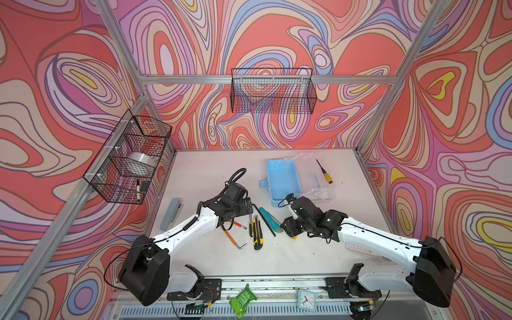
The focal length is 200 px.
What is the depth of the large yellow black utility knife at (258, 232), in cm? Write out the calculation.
Edges: (258, 216), (258, 249)
Real size ~ 15.2 cm
Apparent size = 249 - 216 = 33 px
Distance = focal length * real size / apparent size = 200 * 15.2 / 33 = 92.1 cm
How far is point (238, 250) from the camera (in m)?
0.849
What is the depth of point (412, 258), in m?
0.430
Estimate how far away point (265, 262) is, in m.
0.818
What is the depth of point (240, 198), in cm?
68.4
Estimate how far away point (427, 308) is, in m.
0.720
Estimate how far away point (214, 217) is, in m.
0.562
